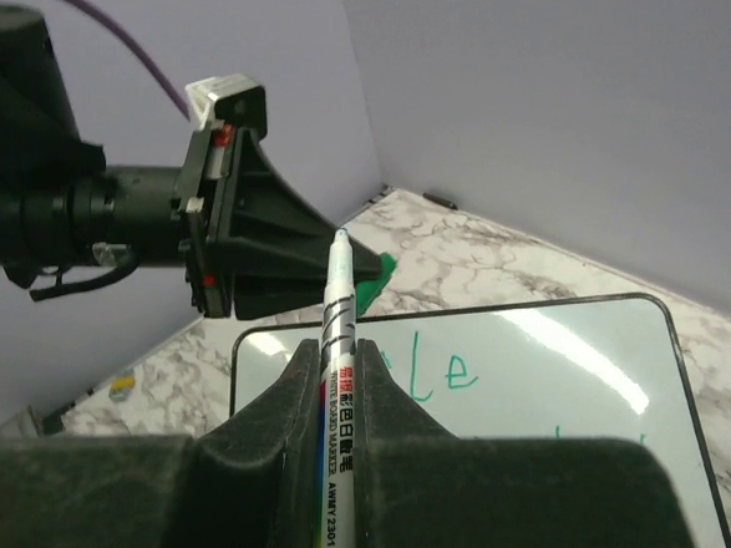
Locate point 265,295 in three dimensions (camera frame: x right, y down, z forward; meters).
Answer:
(-0.053, 0.012, 0.258)

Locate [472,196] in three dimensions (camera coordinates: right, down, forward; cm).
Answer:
(18.6, -13.5, 85.5)

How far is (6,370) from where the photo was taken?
0.684 m

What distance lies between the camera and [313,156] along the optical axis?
895mm

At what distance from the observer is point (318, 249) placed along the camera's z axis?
9.96 inches

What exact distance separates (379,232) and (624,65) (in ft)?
1.517

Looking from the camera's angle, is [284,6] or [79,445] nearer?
[79,445]

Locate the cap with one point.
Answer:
(371,290)

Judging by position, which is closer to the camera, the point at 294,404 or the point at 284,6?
the point at 294,404

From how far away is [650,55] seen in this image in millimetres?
517

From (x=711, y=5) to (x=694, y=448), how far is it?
1.314 feet

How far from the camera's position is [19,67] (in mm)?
207

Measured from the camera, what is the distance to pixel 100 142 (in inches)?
25.65

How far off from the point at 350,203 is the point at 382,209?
0.284ft

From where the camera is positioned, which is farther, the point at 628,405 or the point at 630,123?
the point at 630,123

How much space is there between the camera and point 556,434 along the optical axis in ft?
1.377

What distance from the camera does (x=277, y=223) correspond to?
253mm

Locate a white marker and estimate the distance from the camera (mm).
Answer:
(338, 396), 118 mm

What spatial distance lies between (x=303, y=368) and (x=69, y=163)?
204 millimetres
